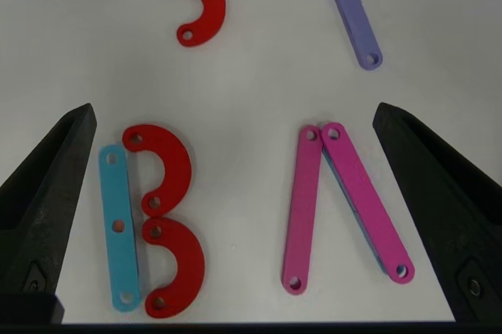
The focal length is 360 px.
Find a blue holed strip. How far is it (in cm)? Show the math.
Position in the image: (113, 160)
Opposite edges: (110, 145), (127, 311)
Size in pixels = sqrt((127 - 110)^2 + (311 - 145)^2) = 167 px
Physical size ≈ 11.9 cm
Distance from the camera = focal length * physical size / size in pixels = 360 * 11.9 / 167 = 25.7 cm
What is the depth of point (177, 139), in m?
0.278
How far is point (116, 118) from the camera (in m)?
0.286
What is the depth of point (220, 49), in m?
0.300
